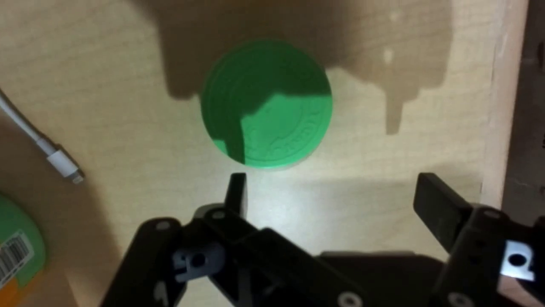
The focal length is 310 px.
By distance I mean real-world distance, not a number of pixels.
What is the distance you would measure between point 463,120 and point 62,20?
238 mm

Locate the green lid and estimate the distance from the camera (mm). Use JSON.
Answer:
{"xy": [267, 104], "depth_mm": 166}

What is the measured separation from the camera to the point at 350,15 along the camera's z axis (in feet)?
0.563

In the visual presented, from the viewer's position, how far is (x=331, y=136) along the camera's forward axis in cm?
19.7

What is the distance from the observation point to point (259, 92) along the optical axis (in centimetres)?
16.4

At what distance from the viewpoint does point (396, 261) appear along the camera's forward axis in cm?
9.4

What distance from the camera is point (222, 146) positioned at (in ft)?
0.574

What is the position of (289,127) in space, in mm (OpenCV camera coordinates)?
(8, -15, 172)

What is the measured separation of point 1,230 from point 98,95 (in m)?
0.093

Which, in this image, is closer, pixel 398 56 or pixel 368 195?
pixel 398 56

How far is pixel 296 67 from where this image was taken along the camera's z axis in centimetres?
15.9

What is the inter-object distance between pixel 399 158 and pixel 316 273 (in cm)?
14.8

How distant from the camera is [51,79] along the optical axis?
0.172 meters

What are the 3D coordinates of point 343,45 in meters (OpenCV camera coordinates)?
(0.039, -0.061, 0.177)

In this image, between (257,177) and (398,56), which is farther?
(257,177)

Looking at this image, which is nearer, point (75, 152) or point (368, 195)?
point (75, 152)

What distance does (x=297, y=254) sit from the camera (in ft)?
0.286

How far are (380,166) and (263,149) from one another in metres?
0.083
